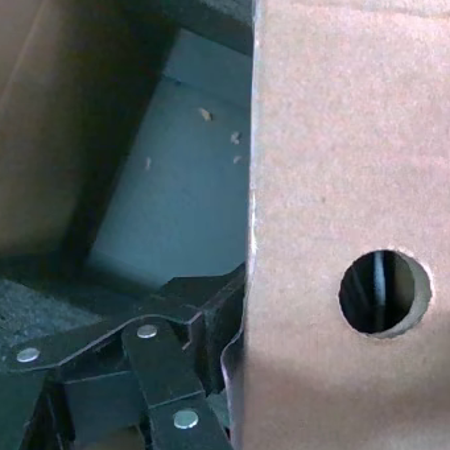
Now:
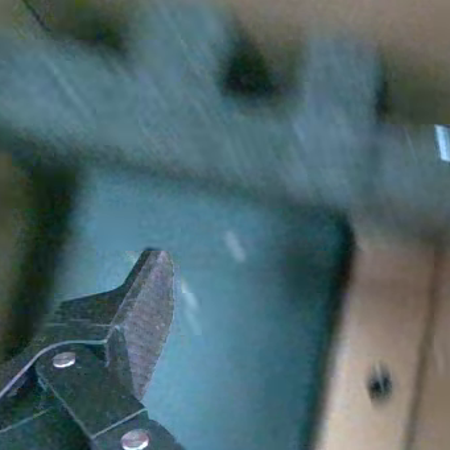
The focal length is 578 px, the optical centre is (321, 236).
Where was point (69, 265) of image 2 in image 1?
[148, 103]
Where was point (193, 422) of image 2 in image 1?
[214, 237]
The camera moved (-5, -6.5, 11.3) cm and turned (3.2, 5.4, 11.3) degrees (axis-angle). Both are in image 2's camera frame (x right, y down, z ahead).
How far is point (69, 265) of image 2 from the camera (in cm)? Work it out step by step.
In image 1: (148, 103)
Lens distortion: small
With the camera's turn undone = (148, 103) rotated by (-3.2, -5.4, -11.3) degrees = (69, 175)
Shift in y = 175 - 265 = -90 px
Pixels from centre = 175 - 236 = -61 px
Depth = (focal length × move down - pixels from centre × move ahead) / shift = (578 × (-6.5) - (-61) × 11.3) / (-90) = (-3757 - (-689.3)) / (-90) = -3067.7 / (-90) = 34.1 cm
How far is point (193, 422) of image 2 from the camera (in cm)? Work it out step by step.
In image 1: (214, 237)
Lens distortion: small
With the camera's turn undone = (214, 237) rotated by (-3.2, -5.4, -11.3) degrees = (162, 296)
Shift in y = 296 - 422 = -126 px
Pixels from centre = 296 - 236 = 60 px
Depth = (focal length × move down - pixels from centre × move ahead) / shift = (578 × (-6.5) - 60 × 11.3) / (-126) = (-3757 - 678) / (-126) = -4435 / (-126) = 35.2 cm
